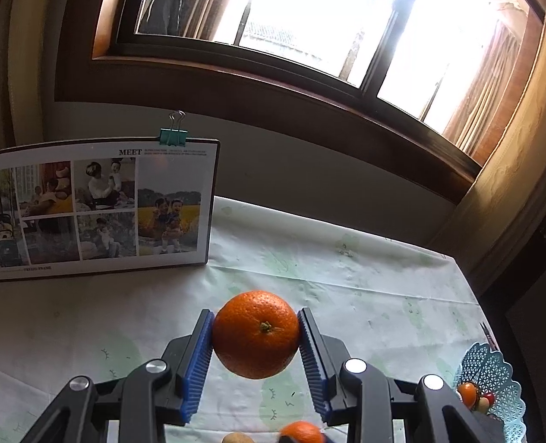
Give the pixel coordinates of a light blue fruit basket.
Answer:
(494, 399)

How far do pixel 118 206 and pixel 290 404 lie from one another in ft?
0.835

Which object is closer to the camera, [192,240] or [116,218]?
[116,218]

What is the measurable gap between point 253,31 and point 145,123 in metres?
0.387

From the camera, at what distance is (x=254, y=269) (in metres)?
0.325

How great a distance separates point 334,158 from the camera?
678 millimetres

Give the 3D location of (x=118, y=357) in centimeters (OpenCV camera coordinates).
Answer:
(-13.8, 11.9, 18.5)

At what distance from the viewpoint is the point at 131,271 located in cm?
26.1

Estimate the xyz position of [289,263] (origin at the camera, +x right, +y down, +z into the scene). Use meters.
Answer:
(0.022, 0.056, 0.354)

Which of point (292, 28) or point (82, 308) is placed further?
point (292, 28)

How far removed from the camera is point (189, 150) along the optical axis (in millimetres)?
246

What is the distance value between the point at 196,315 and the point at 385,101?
2.504ft

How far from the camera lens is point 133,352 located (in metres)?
0.194

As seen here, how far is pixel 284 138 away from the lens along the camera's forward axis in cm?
63.5

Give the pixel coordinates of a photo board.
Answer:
(90, 212)

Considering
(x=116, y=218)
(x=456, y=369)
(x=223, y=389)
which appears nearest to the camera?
(x=223, y=389)

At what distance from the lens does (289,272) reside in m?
0.341

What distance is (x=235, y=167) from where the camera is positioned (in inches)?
26.03

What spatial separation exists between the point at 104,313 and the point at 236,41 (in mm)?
726
